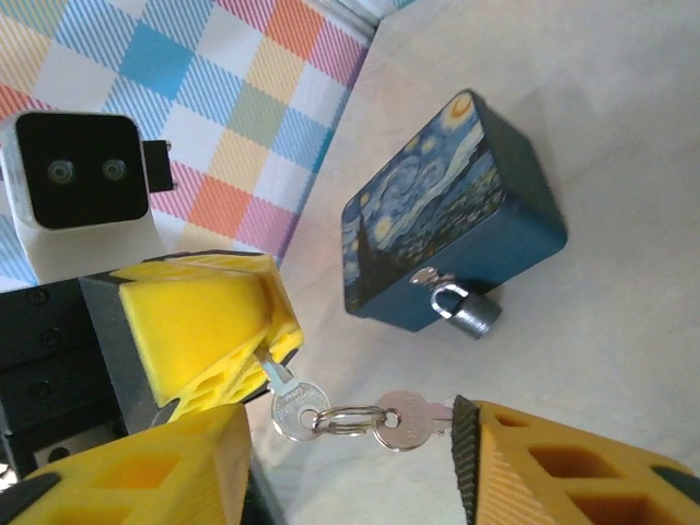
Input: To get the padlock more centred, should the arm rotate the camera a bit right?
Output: Yes.
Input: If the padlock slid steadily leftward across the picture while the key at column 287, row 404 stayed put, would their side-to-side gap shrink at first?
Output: Yes.
